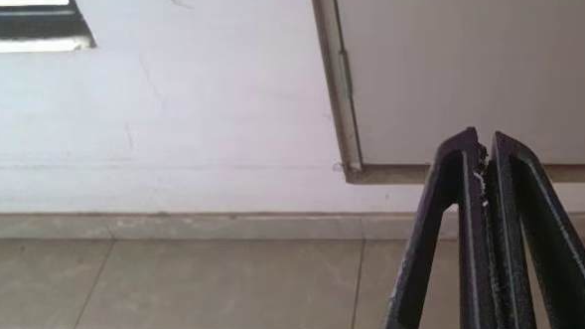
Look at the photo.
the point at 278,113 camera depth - 127.5 cm
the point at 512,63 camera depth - 112.6 cm
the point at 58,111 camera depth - 138.4 cm
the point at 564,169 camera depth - 128.2 cm
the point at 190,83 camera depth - 126.3 cm
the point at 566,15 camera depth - 103.8 cm
